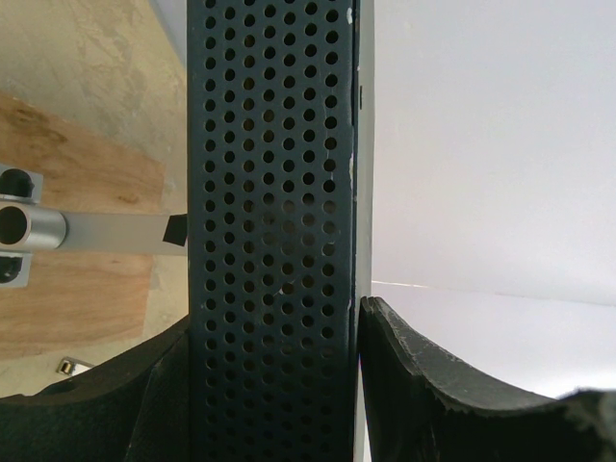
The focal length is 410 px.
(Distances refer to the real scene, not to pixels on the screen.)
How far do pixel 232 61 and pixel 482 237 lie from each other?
0.839 meters

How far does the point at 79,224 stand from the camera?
32.4 cm

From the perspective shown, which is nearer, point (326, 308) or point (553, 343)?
point (326, 308)

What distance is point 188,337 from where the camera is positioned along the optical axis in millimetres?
107

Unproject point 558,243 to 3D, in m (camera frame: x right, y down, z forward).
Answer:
(0.506, 0.026, 0.816)

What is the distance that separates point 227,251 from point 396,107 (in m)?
0.563

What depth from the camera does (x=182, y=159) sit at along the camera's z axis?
589 mm

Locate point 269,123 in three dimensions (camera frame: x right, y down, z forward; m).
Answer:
(-0.009, -0.025, 0.098)

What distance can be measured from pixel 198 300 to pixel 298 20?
0.072 m

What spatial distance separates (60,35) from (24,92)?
7.1 centimetres

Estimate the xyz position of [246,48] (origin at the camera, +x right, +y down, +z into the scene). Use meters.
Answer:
(-0.014, -0.043, 0.098)

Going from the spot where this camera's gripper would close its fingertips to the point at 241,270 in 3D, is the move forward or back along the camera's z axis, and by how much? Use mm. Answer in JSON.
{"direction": "back", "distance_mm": 46}

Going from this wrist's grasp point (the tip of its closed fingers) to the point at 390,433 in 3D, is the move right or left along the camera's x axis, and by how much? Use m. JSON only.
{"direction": "right", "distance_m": 0.024}

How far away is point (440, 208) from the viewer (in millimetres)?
793

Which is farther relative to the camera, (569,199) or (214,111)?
(569,199)

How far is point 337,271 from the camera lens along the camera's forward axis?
0.097 m

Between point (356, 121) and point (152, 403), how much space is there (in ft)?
0.237

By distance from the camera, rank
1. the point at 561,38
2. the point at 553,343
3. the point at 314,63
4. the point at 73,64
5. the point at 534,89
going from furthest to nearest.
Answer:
the point at 553,343, the point at 534,89, the point at 561,38, the point at 73,64, the point at 314,63

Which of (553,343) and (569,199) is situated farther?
(553,343)

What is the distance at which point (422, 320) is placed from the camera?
3.365 ft

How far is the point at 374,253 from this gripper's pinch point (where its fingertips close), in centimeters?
85.3

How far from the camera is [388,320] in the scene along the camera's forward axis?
0.379 feet

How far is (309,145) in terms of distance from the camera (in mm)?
96

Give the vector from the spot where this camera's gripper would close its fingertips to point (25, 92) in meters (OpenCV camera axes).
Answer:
(-0.242, -0.146, 0.215)

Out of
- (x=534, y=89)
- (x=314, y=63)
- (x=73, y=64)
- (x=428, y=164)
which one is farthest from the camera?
(x=428, y=164)

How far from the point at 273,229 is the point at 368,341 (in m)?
0.045

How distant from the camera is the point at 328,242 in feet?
0.317
